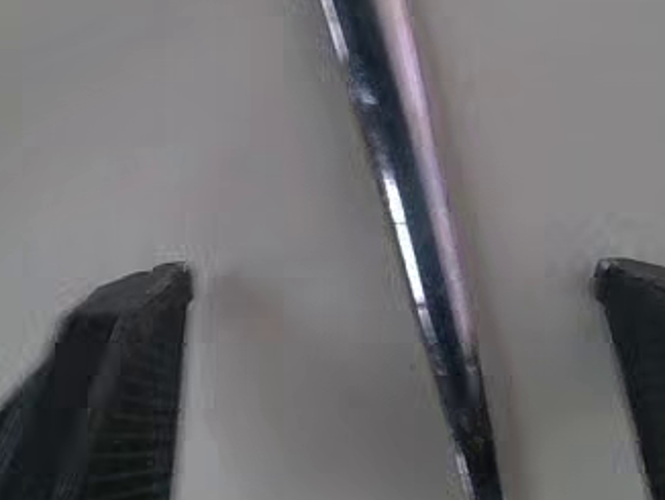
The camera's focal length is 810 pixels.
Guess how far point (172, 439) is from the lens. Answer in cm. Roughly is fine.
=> Around 9 cm
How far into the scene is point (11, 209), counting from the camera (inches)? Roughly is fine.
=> Around 4 in
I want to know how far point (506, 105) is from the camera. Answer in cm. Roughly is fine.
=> Around 10 cm
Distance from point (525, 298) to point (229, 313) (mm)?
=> Around 38 mm
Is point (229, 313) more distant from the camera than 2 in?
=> Yes
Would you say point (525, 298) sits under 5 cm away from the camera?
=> No
